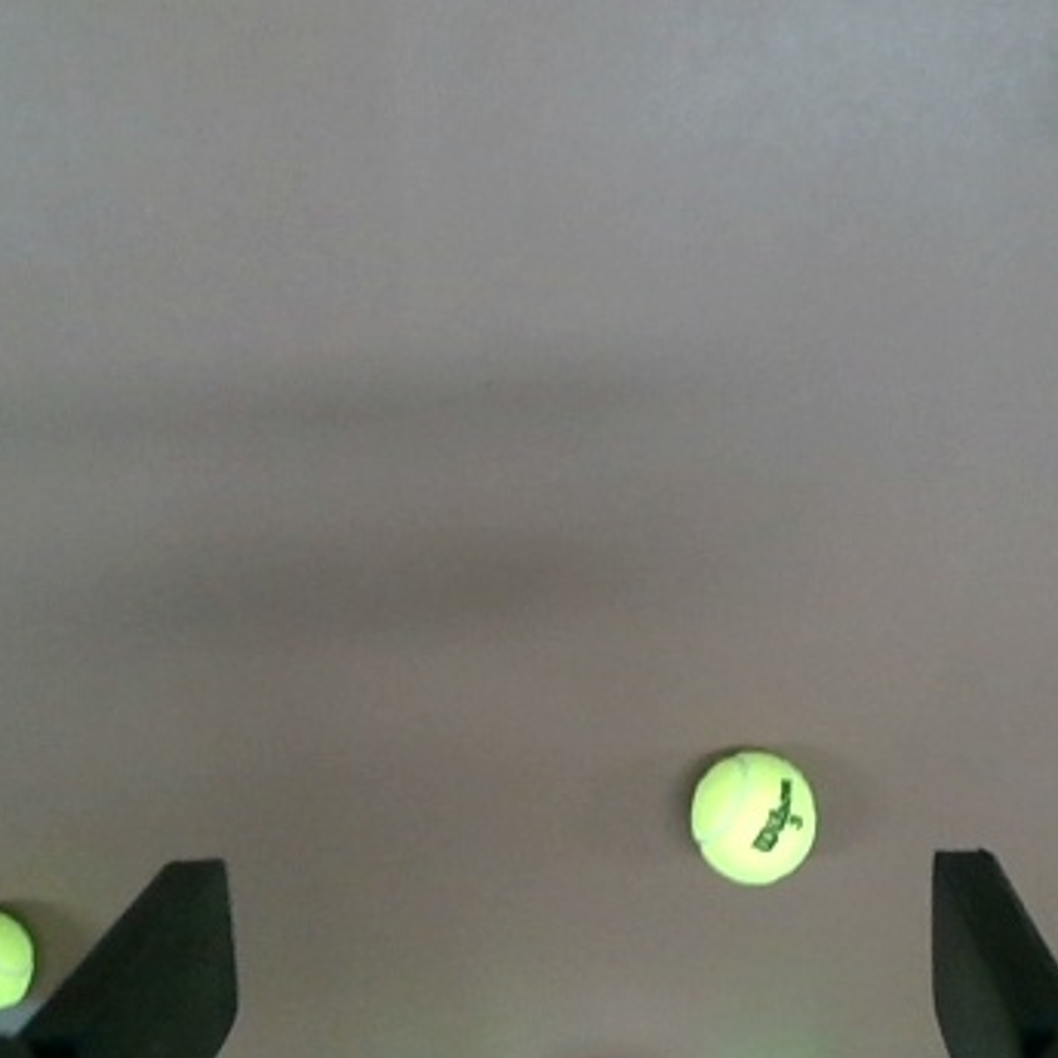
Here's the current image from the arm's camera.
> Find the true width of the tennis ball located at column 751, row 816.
Roughly 7.0 centimetres
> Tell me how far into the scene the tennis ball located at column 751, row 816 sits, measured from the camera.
Roughly 62.9 centimetres
